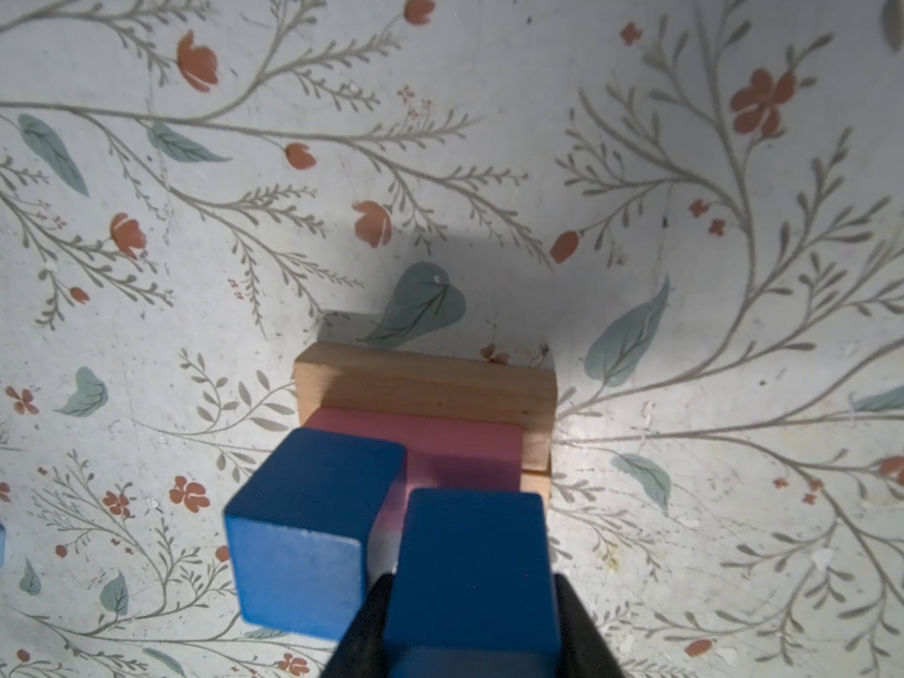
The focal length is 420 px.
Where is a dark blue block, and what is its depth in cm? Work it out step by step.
Pixel: (300, 515)
Edge pixels: (230, 500), (366, 548)
Apparent size = √((366 - 230)² + (548 - 500)²) = 144 px
Real size ≈ 3.0 cm
Depth = focal length × real size / apparent size = 420 × 3.0 / 144 = 8.8 cm
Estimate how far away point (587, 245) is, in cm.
11.1
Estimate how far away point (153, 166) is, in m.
0.12
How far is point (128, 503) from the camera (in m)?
0.17
